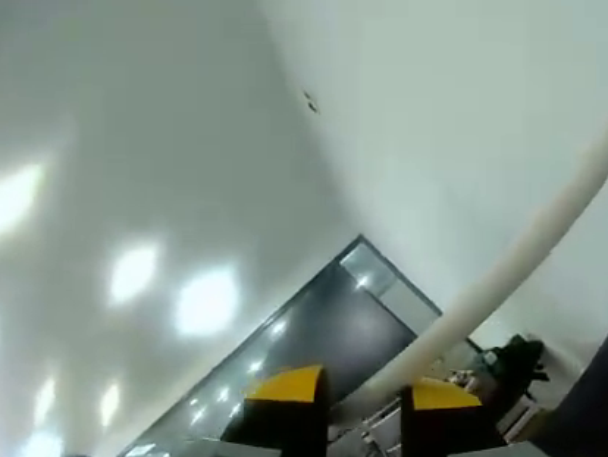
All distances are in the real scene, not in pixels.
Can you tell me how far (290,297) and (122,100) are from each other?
233.3cm

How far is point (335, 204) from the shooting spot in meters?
2.509

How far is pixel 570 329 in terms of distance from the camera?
80.5 cm

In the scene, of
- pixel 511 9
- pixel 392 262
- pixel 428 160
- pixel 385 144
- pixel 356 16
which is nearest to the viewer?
pixel 511 9

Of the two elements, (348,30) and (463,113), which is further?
(348,30)

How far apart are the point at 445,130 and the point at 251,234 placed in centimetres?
163.1

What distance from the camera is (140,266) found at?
71.05 inches

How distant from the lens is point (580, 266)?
594mm

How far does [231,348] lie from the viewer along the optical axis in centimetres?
303.4

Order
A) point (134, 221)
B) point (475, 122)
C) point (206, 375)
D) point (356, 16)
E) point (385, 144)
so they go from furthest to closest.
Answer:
point (206, 375) → point (134, 221) → point (385, 144) → point (356, 16) → point (475, 122)

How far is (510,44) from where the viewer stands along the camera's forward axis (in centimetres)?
39.6

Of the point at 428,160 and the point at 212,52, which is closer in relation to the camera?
the point at 428,160

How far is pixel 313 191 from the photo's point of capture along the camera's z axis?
7.390 feet

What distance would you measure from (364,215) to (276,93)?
116.1 cm

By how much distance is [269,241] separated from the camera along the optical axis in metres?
2.342

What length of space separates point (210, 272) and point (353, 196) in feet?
3.876

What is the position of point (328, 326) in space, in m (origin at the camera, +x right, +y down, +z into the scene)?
(0.062, 0.273, 0.833)

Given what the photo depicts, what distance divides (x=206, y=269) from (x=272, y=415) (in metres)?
2.203

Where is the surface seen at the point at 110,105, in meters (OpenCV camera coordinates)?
(-0.904, -0.543, 1.131)

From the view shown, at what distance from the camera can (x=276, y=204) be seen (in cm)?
214.1

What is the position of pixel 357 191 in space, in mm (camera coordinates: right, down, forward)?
(356, -247, 2051)

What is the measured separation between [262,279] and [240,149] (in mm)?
1247

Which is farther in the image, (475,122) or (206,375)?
(206,375)
